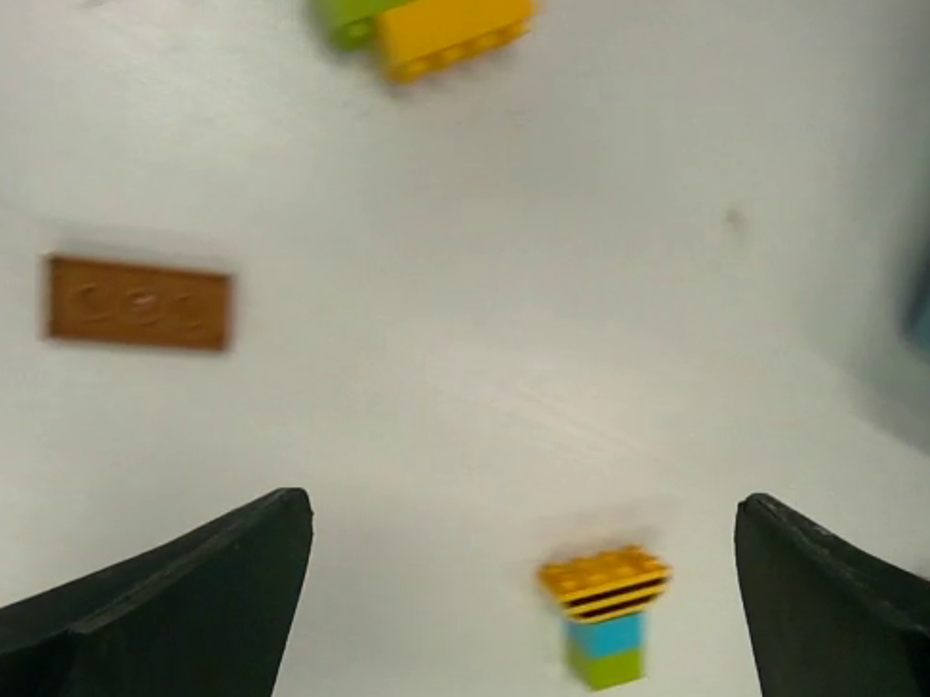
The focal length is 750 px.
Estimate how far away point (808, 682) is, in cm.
10.6
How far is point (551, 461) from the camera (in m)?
0.38
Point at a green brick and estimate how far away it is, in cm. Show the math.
Position in the image: (614, 669)
Edges: (570, 664), (642, 670)
Span in pixels = sqrt((642 - 570)**2 + (670 - 664)**2) = 72 px
Real span ~ 3.8 cm
Distance from the camera = focal length * real span / span in pixels = 750 * 3.8 / 72 = 39.6 cm
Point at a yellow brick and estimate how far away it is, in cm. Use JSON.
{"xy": [469, 19], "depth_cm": 29.1}
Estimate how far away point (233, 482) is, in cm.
31.7
